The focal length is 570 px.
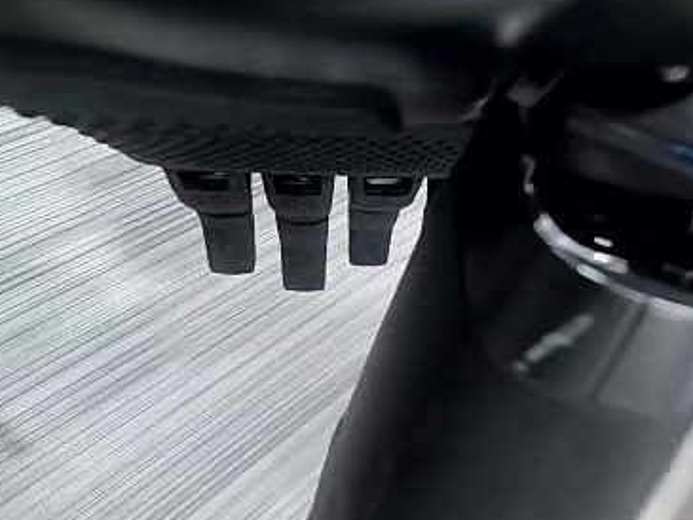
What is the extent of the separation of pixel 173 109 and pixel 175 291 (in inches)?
23.11

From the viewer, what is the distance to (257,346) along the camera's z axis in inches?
26.56

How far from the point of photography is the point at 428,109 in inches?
2.61

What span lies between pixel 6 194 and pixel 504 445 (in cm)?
60.5

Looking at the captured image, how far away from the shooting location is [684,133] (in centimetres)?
6.1

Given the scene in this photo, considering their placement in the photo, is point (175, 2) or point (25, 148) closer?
point (175, 2)

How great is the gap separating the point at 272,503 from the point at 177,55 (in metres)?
0.673

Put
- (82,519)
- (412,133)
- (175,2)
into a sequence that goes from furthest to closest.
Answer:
(82,519), (412,133), (175,2)

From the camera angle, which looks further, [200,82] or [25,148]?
[25,148]

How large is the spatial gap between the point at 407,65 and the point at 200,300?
0.613 m

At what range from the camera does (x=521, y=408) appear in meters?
0.059

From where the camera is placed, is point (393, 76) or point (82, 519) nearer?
point (393, 76)

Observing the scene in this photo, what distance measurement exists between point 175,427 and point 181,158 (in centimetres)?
57.6

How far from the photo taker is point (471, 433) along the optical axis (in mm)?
62

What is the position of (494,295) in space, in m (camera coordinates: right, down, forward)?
(0.016, 0.004, 0.060)

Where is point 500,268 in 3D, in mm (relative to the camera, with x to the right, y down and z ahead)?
(16, 1, 60)

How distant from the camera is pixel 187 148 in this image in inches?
3.27

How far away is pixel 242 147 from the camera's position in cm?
8.3

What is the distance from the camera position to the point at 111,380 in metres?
0.581

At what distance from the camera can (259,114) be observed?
0.228 ft

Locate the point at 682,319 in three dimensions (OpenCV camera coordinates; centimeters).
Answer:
(3.3, 0.6, 5.5)

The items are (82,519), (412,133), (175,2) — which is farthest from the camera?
(82,519)

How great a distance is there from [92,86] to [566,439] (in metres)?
0.063
